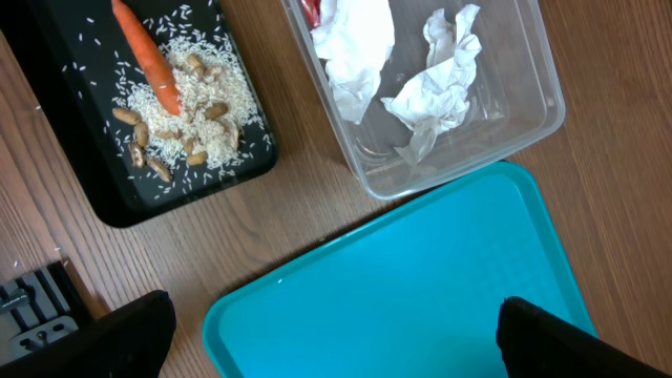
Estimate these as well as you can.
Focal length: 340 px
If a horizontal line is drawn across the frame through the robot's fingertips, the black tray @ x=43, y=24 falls above it.
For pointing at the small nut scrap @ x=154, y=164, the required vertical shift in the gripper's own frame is down.
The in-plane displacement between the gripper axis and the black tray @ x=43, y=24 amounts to 29 centimeters left and 7 centimeters up.
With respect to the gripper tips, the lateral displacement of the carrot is 17 centimeters left.
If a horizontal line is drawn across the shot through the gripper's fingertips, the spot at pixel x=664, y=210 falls above it.
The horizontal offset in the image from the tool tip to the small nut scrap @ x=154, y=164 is 19 centimeters left.
